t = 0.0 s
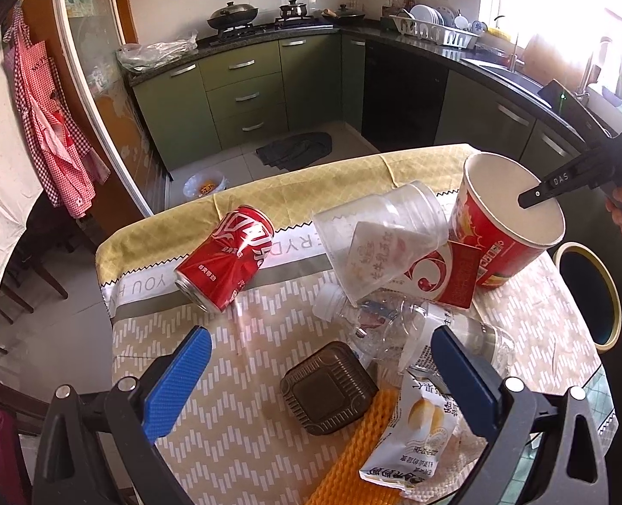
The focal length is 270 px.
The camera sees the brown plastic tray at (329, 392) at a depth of 17.3 cm.
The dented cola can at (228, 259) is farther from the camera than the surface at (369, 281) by 7.2 cm.
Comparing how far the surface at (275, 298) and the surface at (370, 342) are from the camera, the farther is the surface at (275, 298).
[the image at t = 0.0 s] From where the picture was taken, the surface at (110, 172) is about 83.1 cm away.
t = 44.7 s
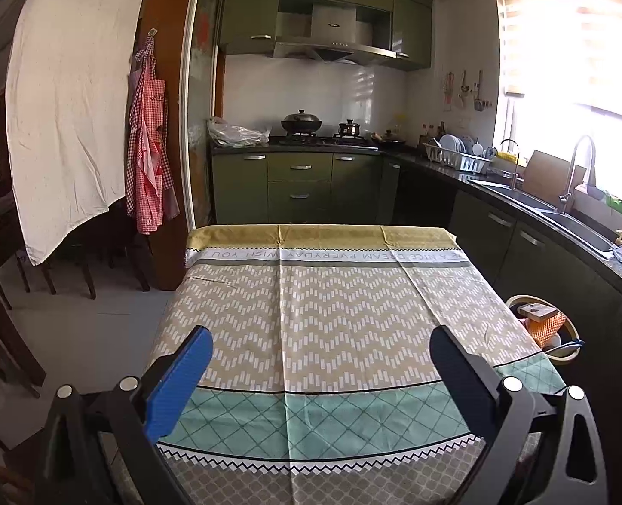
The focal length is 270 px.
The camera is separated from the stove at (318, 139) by 192.8 cm.
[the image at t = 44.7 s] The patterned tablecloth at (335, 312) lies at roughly 38.5 cm from the camera.
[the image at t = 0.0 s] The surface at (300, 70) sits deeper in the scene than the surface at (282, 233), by 98.8 cm.
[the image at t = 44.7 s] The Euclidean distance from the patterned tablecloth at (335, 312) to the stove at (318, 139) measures 182.1 cm.
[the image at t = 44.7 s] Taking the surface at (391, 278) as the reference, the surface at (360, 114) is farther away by 163.7 cm.
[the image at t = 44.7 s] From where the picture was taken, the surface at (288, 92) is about 194.1 cm away.
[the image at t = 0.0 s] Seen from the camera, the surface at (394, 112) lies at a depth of 114.3 cm.
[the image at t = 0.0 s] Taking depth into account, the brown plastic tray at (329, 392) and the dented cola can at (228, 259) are 14.3 cm apart.
